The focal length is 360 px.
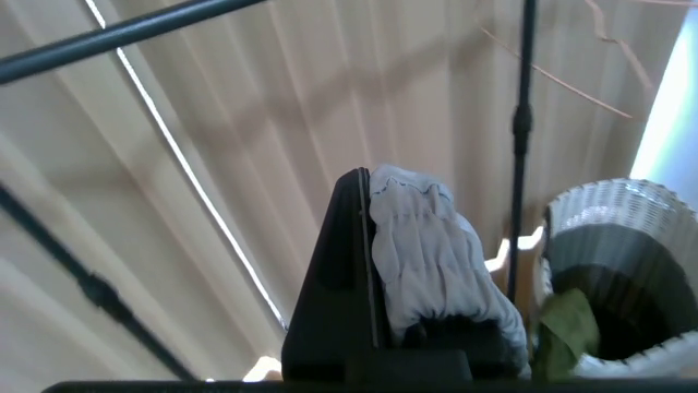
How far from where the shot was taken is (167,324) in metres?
0.921

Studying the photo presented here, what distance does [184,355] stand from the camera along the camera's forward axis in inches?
39.25

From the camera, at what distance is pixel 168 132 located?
0.660 metres

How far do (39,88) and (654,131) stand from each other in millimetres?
1628

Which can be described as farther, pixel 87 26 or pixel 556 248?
pixel 556 248

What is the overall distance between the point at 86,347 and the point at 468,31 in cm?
122.3

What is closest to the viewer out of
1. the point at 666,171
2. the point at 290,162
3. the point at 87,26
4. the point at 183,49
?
the point at 87,26

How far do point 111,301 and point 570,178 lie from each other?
1329mm

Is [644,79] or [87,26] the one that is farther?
[644,79]

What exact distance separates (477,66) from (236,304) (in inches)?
34.93

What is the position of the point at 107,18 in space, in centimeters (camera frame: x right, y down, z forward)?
(-36.0, -27.2, 54.1)

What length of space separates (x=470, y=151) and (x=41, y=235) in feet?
2.973

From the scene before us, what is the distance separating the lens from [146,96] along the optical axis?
616 millimetres

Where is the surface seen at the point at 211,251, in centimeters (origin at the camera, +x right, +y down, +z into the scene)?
(-32.4, 13.5, 86.9)

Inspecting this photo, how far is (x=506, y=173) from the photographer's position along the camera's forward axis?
1.070 meters

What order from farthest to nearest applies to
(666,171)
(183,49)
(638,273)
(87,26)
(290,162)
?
1. (666,171)
2. (638,273)
3. (290,162)
4. (183,49)
5. (87,26)

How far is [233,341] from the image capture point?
1093mm

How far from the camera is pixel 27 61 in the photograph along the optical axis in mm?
335

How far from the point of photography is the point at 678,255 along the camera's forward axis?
2.704 feet

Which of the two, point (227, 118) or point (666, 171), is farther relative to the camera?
point (666, 171)

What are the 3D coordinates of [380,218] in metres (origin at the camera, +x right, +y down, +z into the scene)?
(0.008, 0.005, 0.083)

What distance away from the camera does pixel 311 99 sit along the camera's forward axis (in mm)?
758

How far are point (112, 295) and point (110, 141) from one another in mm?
330
